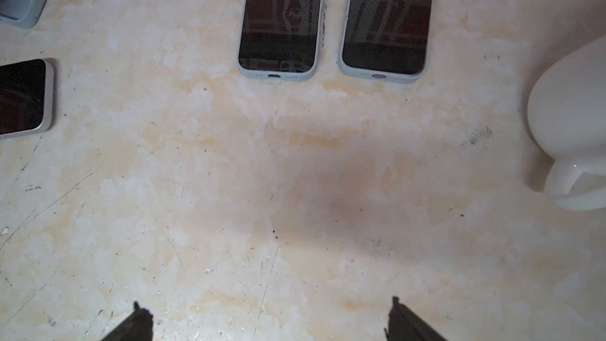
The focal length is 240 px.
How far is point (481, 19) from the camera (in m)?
0.217
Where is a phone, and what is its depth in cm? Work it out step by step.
Position in the image: (283, 4)
Opposite edges: (242, 25), (322, 30)
Span in pixels = √((322 - 242)² + (30 - 25)²) = 80 px
Real span ≈ 7.3 cm
Distance from the camera = focal length · real span / span in pixels = 240 · 7.3 / 80 = 21.9 cm
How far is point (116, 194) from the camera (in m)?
0.224
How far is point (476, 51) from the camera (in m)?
0.213
